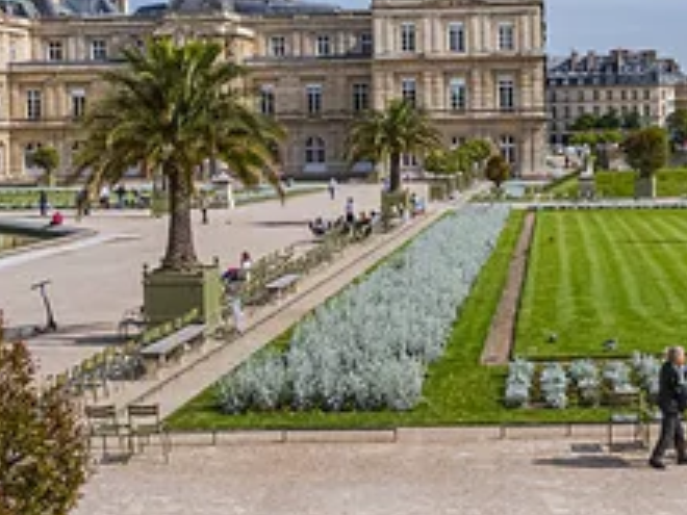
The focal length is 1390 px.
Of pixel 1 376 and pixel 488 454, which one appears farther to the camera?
pixel 488 454

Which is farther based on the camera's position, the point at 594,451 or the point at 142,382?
the point at 142,382

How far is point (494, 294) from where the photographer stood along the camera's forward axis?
2747cm

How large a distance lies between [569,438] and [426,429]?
166 centimetres

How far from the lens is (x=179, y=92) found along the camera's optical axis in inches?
1012

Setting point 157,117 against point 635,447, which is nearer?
point 635,447

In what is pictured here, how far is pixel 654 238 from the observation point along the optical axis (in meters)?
38.1

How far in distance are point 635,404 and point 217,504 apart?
18.8 ft

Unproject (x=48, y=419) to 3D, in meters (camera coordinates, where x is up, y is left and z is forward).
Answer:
(-0.84, 1.54, 7.56)

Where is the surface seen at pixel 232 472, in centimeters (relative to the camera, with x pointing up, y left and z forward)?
(-220, 112, 1466)

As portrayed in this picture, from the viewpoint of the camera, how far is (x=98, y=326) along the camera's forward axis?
2592 centimetres

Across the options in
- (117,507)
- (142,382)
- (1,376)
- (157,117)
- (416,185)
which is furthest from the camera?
(416,185)

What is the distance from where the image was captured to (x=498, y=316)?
964 inches

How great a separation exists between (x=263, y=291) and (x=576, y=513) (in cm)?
1599

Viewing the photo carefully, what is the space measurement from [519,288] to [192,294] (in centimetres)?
764

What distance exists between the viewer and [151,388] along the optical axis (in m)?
18.9

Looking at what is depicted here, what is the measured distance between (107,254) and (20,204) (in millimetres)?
29080

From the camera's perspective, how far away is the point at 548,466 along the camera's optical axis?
564 inches

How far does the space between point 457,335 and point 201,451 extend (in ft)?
25.4

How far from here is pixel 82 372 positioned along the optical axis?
62.6ft

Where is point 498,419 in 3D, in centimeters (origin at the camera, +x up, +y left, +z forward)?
(-187, -180, 1617)

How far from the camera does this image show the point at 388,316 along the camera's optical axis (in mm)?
22308

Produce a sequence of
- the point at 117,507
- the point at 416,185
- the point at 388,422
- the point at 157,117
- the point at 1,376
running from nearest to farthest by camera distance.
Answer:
1. the point at 1,376
2. the point at 117,507
3. the point at 388,422
4. the point at 157,117
5. the point at 416,185
